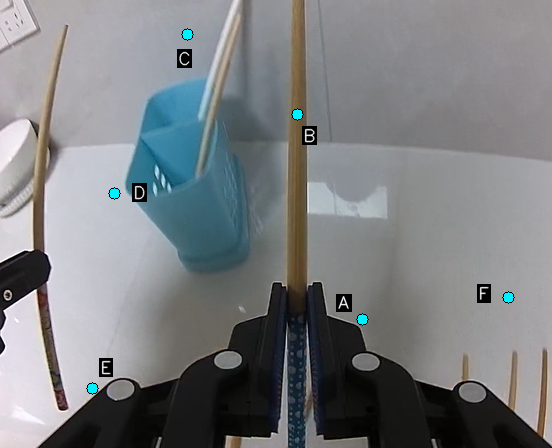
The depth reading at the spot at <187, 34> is 33.7 cm.
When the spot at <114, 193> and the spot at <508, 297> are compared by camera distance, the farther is the spot at <114, 193>.
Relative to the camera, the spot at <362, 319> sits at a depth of 30.6 cm.
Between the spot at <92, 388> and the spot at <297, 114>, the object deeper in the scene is the spot at <92, 388>.
